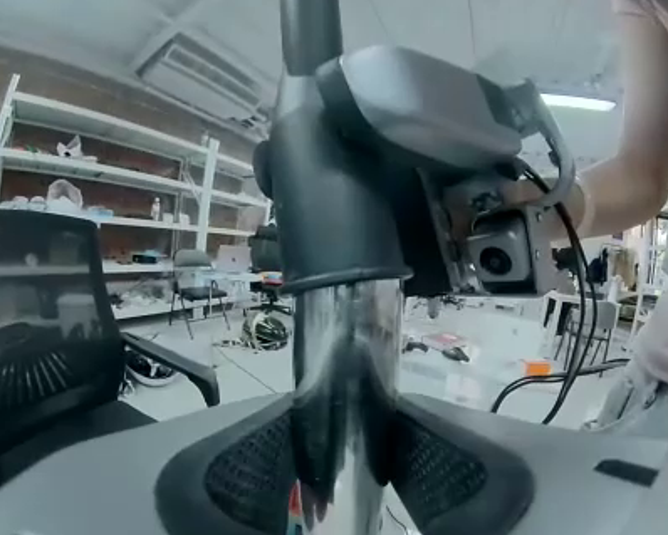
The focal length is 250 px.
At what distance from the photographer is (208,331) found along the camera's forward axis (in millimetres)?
2477

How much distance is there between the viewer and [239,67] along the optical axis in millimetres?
2384

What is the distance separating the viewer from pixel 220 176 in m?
3.542

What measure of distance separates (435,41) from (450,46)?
0.157m

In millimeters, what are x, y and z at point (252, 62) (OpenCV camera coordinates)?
(-959, -2389, 2450)

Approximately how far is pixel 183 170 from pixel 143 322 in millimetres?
1969

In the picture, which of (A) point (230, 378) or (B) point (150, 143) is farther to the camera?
(B) point (150, 143)

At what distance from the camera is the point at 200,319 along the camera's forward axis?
2.752 metres

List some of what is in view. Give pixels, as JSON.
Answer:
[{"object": "chrome wand", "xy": [349, 351]}]

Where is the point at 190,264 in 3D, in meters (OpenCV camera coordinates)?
(-1.547, -0.039, 2.557)

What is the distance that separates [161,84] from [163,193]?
4.382ft

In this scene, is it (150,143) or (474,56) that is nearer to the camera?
(474,56)

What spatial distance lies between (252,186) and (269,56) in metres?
1.982

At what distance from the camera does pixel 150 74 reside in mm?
2091

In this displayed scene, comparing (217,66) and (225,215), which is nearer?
(217,66)

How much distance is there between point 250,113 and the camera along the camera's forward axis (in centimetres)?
311.2

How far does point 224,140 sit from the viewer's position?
3498mm

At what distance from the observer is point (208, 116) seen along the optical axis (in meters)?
3.123
